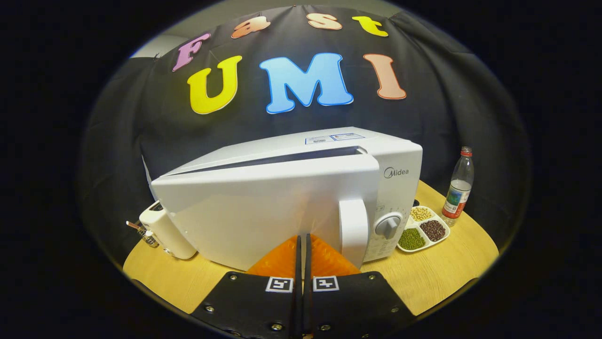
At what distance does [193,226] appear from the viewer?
0.171 m

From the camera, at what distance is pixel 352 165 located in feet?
0.367

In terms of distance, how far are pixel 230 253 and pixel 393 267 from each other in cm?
28.5

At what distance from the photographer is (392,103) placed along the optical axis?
0.495 m

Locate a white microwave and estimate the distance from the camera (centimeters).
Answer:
[400, 160], 13.1 centimeters

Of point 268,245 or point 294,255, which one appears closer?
point 294,255

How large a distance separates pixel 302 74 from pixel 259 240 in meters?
0.620

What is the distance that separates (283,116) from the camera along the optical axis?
21.14 inches

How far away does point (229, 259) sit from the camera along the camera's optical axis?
0.683 ft

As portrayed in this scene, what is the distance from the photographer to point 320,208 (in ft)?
0.417

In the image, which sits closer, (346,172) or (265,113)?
(346,172)

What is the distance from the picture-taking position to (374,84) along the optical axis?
473 mm

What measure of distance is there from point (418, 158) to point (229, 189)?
0.190 meters

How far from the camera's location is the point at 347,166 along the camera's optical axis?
11.2 centimetres

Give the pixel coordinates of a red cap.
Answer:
[466,152]

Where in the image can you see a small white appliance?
(164, 230)

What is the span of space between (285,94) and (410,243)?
25.53 inches

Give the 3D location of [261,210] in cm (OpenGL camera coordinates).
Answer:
(-4.0, -3.6, -13.4)

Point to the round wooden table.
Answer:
(447, 278)

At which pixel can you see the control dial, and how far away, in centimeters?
(388, 226), 16.2 centimeters

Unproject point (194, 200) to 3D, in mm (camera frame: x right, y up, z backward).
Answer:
(-129, -34, -143)
